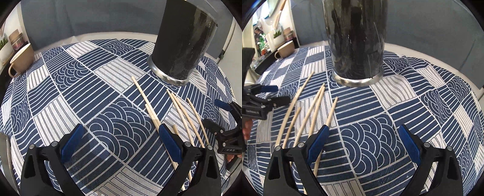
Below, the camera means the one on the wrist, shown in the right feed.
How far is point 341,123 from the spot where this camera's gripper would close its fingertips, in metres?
0.032

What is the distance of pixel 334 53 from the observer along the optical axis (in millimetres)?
140

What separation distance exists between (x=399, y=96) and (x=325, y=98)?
0.428 feet

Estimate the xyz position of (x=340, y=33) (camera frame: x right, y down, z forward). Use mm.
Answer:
(-32, -95, 104)

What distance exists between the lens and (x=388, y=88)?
170mm

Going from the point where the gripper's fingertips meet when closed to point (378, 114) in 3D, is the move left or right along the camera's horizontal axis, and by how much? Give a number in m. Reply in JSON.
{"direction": "right", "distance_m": 0.023}

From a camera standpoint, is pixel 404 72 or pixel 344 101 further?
pixel 404 72

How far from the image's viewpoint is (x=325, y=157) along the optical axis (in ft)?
0.323

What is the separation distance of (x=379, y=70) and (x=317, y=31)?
438 mm

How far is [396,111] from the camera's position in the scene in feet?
0.458

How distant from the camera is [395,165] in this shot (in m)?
0.091

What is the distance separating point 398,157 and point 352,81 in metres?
0.147

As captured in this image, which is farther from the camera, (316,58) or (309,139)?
(316,58)

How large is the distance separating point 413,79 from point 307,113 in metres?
0.222

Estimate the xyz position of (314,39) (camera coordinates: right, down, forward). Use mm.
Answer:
(-269, -341, 390)

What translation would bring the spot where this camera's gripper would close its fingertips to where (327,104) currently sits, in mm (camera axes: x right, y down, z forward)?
(-60, -29, 20)

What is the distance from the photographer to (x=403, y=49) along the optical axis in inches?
11.58

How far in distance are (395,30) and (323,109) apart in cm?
35.1

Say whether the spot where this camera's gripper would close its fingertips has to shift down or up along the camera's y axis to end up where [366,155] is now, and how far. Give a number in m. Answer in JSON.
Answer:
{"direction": "down", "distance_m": 0.033}

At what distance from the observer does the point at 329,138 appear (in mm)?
114

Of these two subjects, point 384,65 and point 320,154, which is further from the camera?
point 384,65

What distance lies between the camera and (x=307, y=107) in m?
0.146

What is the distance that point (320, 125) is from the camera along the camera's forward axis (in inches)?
4.97

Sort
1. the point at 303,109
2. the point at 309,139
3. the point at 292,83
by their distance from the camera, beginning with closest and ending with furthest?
the point at 309,139, the point at 303,109, the point at 292,83

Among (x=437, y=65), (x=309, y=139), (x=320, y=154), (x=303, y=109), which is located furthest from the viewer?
(x=437, y=65)

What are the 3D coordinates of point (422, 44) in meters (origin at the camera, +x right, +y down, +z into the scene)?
(0.228, -0.215, 0.257)

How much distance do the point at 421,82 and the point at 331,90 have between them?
7.59 inches
